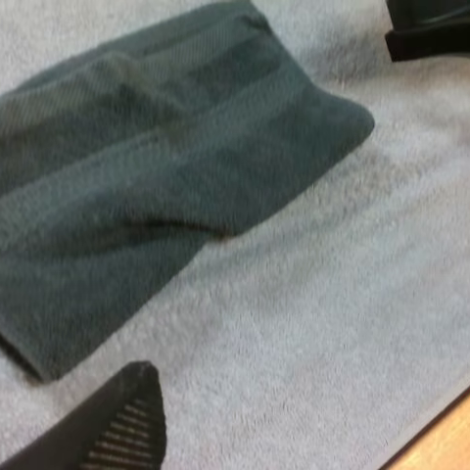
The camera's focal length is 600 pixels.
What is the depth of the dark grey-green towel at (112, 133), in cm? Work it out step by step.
Actual size ≈ 13.2 cm
Edges: (60, 64), (200, 248)
Size in pixels = √((200 - 60)² + (248 - 64)²) = 231 px
Depth = focal length · actual size / size in pixels = 600 · 13.2 / 231 = 34.3 cm
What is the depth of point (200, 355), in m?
0.32
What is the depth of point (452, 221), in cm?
45.0
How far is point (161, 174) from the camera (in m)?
0.35
